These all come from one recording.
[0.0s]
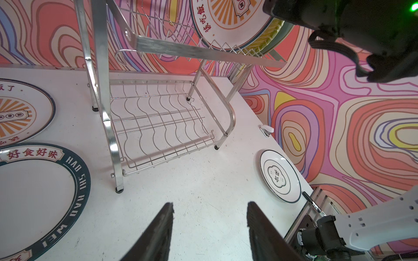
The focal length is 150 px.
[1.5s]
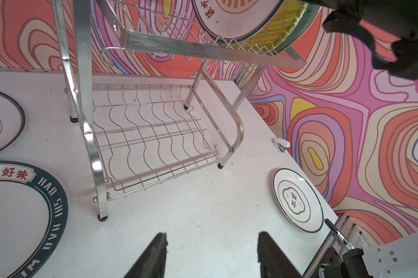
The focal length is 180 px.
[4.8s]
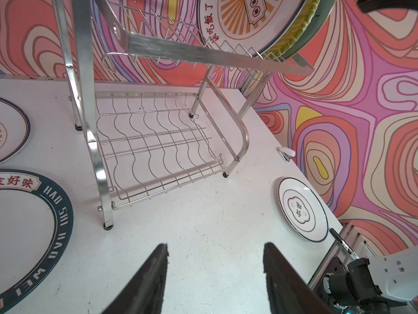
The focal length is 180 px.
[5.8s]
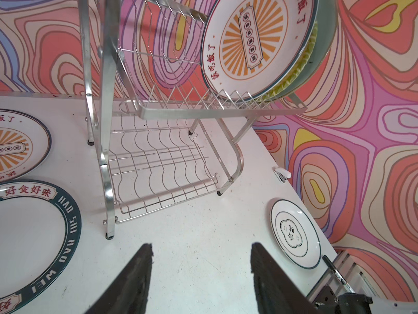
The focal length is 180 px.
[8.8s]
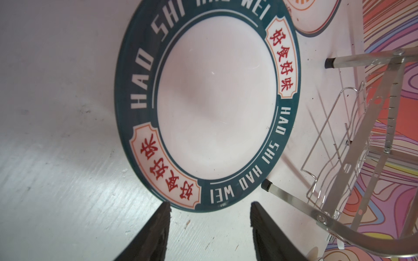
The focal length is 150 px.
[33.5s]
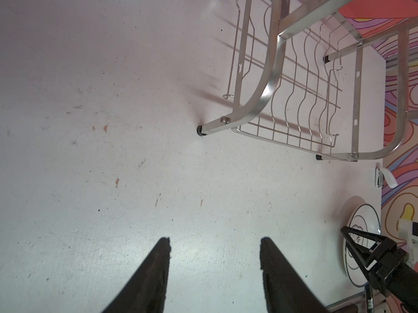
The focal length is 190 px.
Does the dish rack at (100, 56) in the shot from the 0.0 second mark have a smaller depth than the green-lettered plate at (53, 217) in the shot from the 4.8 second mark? yes
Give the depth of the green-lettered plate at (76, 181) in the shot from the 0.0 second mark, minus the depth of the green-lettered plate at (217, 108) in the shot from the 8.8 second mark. 5.9 inches
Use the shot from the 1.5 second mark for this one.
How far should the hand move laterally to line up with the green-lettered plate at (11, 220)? left: 12.0 inches
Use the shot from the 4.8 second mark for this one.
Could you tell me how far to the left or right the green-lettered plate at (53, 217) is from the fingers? left: 10.5 inches
